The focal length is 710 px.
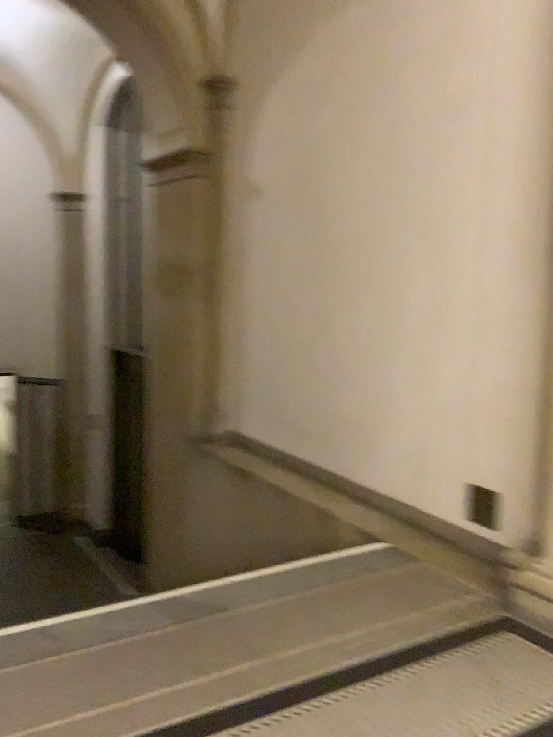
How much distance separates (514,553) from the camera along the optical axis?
136 inches

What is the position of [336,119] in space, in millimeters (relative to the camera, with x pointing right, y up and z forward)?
(412, 1733, 4868)

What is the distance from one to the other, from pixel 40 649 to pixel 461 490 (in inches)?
91.2

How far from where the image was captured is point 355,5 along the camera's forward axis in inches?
184

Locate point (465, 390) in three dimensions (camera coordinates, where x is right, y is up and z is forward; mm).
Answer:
(1041, -122, 3902)

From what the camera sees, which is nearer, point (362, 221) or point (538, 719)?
point (538, 719)

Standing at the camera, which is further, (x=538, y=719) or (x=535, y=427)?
(x=535, y=427)

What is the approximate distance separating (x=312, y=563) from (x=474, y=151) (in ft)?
7.69

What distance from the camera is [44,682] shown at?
2.58m

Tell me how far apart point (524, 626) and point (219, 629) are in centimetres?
131

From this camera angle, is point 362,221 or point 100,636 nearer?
point 100,636

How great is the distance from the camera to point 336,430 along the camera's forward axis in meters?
4.97

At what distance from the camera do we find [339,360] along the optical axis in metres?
4.90

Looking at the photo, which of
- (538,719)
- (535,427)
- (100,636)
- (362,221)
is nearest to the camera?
(538,719)

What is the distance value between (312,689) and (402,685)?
1.09 feet

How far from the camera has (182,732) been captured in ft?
7.61

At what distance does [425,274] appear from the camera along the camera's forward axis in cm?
413

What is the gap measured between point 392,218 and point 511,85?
3.53 ft

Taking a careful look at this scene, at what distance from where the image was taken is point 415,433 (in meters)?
4.28

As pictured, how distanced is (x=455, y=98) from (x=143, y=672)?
325 cm

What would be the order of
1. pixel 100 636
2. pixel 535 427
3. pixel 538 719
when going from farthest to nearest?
pixel 535 427 > pixel 100 636 > pixel 538 719

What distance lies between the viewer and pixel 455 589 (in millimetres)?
3435

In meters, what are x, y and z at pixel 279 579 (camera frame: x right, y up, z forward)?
(0.01, -1.03, 3.49)
